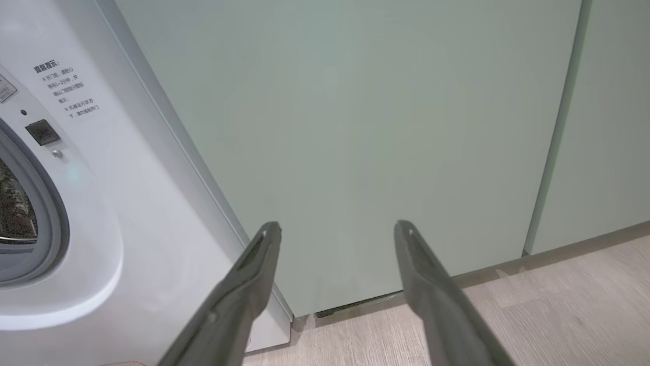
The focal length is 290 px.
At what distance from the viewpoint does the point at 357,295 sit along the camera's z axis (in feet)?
1.592

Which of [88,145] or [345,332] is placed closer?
[88,145]

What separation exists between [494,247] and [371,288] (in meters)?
0.220

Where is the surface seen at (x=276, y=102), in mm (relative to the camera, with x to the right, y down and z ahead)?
(-47, -80, 297)

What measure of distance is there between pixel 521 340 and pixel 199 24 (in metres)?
0.633

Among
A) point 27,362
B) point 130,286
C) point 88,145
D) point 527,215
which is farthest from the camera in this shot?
point 27,362

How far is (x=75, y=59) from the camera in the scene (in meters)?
0.245

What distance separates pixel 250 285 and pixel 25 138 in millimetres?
365

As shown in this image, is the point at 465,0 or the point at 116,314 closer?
the point at 465,0

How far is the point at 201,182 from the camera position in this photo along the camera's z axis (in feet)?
1.104

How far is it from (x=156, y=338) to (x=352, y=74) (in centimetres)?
52.1

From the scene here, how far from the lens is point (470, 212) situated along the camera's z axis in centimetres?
41.1

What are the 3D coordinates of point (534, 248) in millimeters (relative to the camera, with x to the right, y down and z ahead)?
(373, 115, 478)

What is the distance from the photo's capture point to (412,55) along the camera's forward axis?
288mm

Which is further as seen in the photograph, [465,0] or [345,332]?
[345,332]

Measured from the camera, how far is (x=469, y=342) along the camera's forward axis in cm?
5.9

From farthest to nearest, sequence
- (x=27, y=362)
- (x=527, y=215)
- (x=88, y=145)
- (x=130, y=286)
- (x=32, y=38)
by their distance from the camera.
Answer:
(x=27, y=362), (x=527, y=215), (x=130, y=286), (x=88, y=145), (x=32, y=38)

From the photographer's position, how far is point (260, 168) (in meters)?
0.334

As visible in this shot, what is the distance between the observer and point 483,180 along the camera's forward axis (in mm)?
382

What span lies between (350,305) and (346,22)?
1.649ft

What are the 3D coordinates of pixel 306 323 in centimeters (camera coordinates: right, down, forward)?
(-3.9, 30.0, 58.7)

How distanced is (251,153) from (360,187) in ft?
0.453

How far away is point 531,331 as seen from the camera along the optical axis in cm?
45.6
